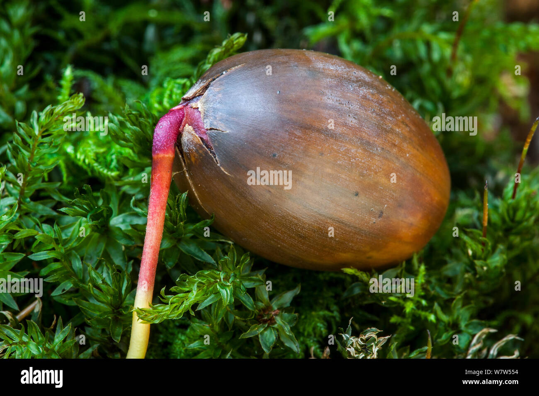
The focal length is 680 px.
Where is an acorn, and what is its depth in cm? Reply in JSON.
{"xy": [298, 163], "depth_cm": 5.6}
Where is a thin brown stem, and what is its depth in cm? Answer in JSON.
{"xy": [485, 210], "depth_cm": 6.5}
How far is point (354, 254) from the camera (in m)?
0.06
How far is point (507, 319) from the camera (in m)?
0.07
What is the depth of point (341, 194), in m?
0.06
